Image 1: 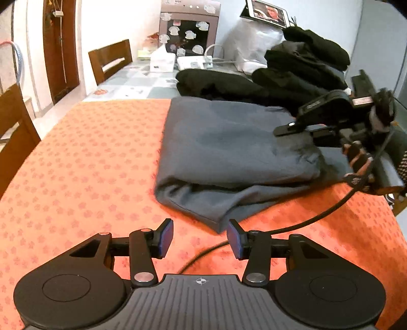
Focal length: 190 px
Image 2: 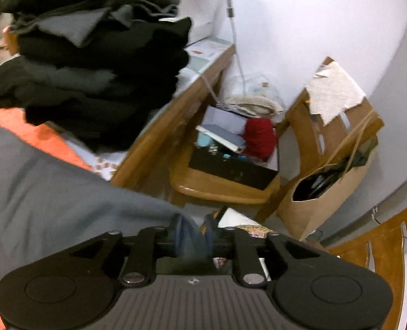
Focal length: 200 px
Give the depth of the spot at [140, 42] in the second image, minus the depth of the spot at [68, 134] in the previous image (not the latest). -0.148 m.
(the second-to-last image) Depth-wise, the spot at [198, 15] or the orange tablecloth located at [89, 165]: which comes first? The orange tablecloth located at [89, 165].
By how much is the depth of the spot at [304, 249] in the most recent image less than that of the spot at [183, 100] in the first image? 0.276 m.
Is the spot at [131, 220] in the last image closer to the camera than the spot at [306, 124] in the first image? Yes.
